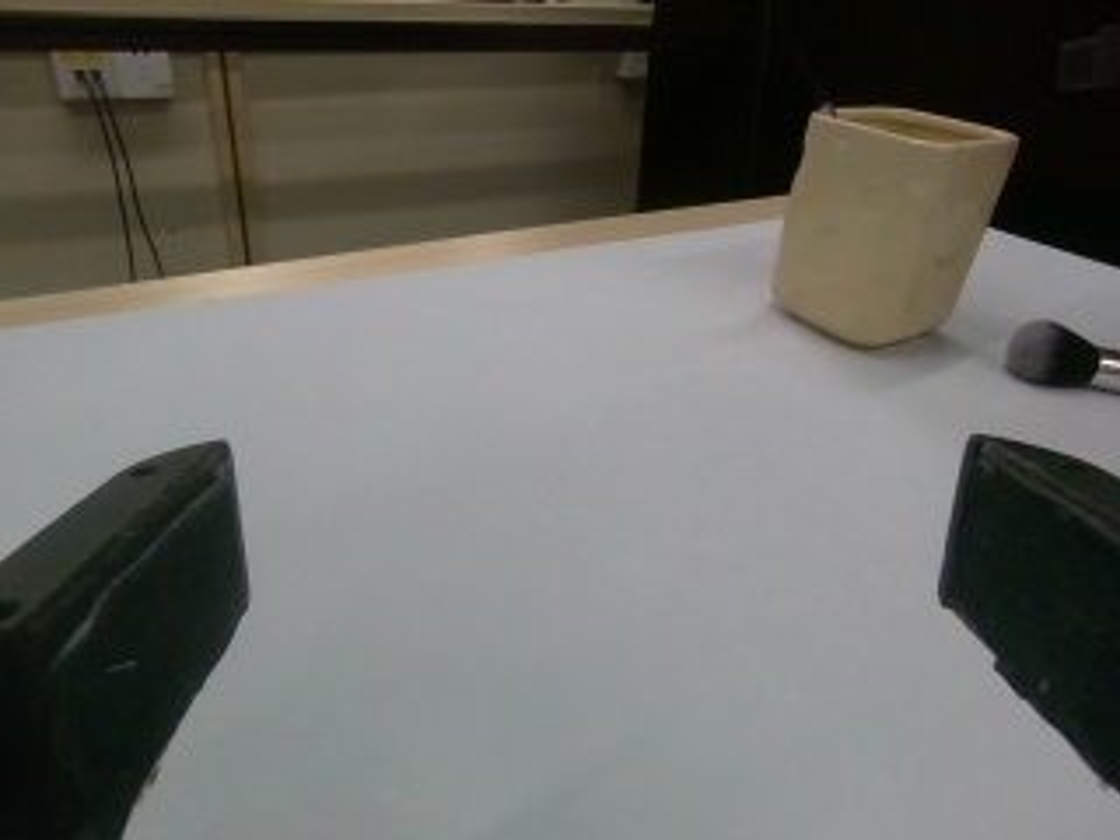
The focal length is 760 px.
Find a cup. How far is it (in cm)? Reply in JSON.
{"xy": [901, 173], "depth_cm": 35.3}
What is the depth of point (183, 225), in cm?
139.4
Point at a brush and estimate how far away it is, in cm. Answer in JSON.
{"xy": [1055, 358], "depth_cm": 37.3}
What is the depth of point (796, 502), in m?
0.28
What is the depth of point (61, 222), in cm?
127.3
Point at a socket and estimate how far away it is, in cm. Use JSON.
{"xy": [134, 71], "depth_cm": 121.8}
